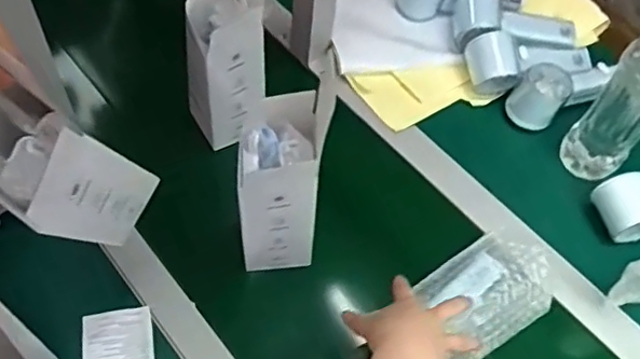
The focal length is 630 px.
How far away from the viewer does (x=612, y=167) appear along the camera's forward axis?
2.434 feet

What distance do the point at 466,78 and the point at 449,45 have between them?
0.055 meters

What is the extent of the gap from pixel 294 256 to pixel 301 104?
0.170 metres

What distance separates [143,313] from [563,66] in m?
0.573

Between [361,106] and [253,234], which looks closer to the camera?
[253,234]

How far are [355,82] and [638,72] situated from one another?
0.307 meters

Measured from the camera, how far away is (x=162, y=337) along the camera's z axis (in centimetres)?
61.3

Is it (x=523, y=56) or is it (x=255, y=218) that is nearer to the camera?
(x=255, y=218)

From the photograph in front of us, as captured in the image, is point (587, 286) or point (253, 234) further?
point (587, 286)

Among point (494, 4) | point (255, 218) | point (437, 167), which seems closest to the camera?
point (255, 218)

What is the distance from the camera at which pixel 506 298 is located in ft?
2.055

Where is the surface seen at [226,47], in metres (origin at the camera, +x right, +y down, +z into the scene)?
(-0.093, -0.128, 0.623)

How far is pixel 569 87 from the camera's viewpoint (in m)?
0.773

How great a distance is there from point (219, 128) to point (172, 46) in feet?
1.577

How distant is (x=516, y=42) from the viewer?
80.6 cm

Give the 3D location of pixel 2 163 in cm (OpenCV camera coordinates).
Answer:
(-19.6, -1.0, 37.3)

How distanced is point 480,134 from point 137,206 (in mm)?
469

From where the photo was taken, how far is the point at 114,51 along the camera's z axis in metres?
1.126

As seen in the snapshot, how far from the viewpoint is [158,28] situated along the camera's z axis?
1110mm

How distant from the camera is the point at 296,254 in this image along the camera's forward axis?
648 millimetres

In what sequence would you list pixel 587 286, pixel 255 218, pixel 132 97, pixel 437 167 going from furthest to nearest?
pixel 132 97 → pixel 437 167 → pixel 587 286 → pixel 255 218

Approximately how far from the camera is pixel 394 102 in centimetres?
80.6

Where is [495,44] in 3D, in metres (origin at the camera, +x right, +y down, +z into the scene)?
(0.204, -0.157, 0.785)
